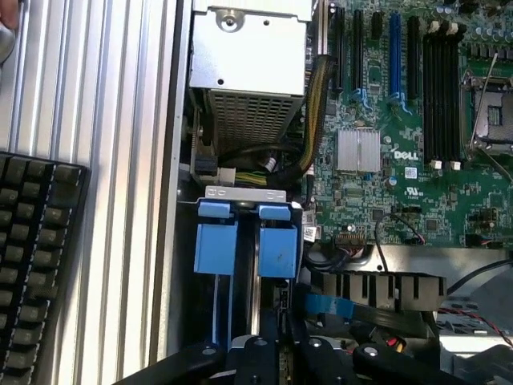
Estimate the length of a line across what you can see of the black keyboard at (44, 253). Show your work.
Real span ≈ 16.8 cm
Edge pixels: (44, 160), (44, 346)
Apparent span = 346 − 160 = 186 px
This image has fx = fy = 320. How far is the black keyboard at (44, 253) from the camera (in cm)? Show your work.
Depth = focal length × real span ÷ apparent span = 320 × 16.8 ÷ 186 = 28.9 cm
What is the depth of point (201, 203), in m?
0.169
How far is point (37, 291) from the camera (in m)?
0.280
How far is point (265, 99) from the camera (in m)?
0.177
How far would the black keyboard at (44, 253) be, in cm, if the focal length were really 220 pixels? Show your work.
Depth = focal length × real span ÷ apparent span = 220 × 16.8 ÷ 186 = 19.9 cm
